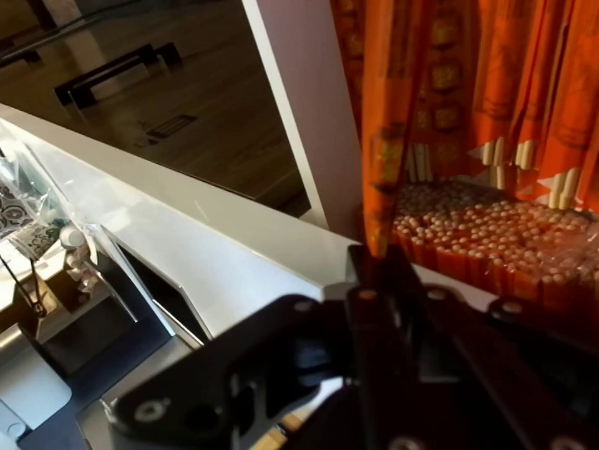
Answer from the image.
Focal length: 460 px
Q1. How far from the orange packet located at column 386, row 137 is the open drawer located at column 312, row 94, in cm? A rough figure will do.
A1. The actual distance between the open drawer located at column 312, row 94 and the orange packet located at column 386, row 137 is close to 18 cm.

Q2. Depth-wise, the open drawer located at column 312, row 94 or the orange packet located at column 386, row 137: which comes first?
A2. The nearer to the camera, of the open drawer located at column 312, row 94 and the orange packet located at column 386, row 137, is the orange packet.

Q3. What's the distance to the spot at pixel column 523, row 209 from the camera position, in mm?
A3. Along the camera's viewing axis, the spot at pixel column 523, row 209 is 294 mm out.

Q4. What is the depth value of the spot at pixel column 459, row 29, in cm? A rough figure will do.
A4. Relative to the camera, the spot at pixel column 459, row 29 sits at a depth of 26 cm.

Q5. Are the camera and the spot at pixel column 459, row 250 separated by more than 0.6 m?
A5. no

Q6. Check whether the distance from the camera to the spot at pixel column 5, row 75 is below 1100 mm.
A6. no

